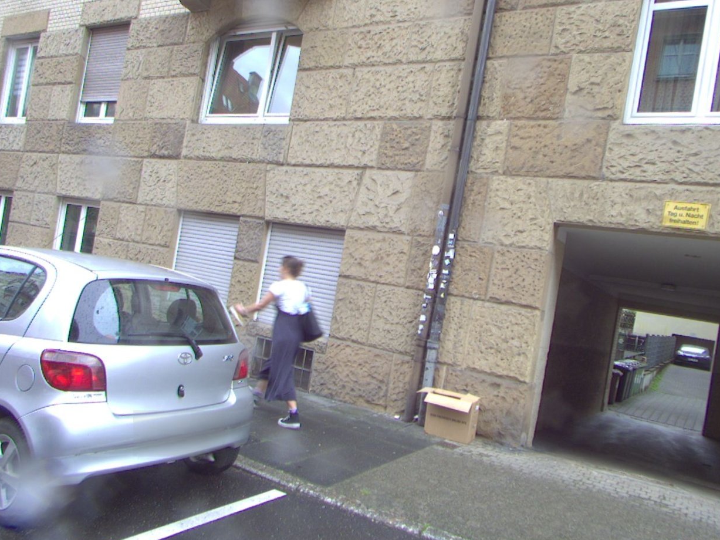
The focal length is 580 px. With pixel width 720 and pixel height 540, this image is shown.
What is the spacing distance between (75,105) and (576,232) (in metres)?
9.58

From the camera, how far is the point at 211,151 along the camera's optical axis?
9054mm

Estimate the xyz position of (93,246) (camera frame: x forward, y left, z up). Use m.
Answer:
(10.32, 4.67, 0.39)

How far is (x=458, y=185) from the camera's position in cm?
676

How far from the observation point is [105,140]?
34.5 feet

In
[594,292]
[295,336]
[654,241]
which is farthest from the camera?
[594,292]

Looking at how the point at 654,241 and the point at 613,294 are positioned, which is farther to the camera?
the point at 613,294

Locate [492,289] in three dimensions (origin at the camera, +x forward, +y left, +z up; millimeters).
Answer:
(6399, -1481, -212)

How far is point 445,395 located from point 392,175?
2.69 meters

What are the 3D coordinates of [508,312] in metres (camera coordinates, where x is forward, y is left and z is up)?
(6.30, -1.63, -0.45)

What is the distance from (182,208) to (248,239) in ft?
5.15

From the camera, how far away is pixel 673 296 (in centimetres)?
1229

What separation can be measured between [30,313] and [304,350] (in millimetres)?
2999

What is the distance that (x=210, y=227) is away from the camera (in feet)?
29.9

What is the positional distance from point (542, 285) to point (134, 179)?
7129 mm

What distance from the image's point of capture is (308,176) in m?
7.99

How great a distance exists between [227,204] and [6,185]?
6.36 m

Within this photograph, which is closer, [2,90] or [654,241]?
[654,241]

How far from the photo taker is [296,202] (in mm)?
8010

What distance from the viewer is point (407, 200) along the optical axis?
7.11 m

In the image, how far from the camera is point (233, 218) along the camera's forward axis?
29.1 feet

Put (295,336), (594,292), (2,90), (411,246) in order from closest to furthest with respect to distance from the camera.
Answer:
1. (295,336)
2. (411,246)
3. (594,292)
4. (2,90)

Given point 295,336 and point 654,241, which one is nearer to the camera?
point 295,336
